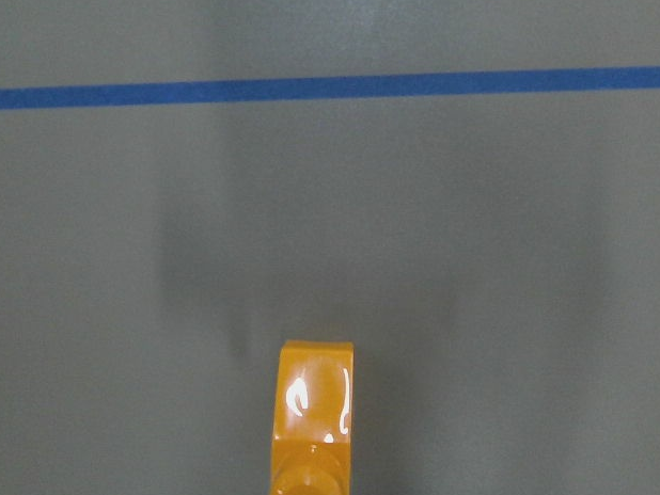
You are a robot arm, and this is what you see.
Next, the distance between the point at (513, 268) and the point at (29, 400).
[A] 9.2 inches
[B] 2.2 inches
[C] 4.5 inches
[D] 1.1 inches
Answer:
A
Estimate how far from the lens the point at (193, 338) is.
[A] 9.0 inches
[B] 17.2 inches
Answer:
A
depth from camera for the point at (513, 268)
[A] 4.7 inches
[B] 2.5 inches
[C] 8.8 inches
Answer:
C
From the camera, how far is the point at (433, 462)?
[A] 8.9 inches
[B] 4.8 inches
[C] 2.6 inches
Answer:
A
The point at (29, 400) is how far from the camera?
[A] 9.2 inches
[B] 5.6 inches
[C] 15.0 inches
Answer:
A
How far is the point at (92, 191) from where the picture was taken?
[A] 14.8 inches
[B] 5.6 inches
[C] 9.1 inches
Answer:
C
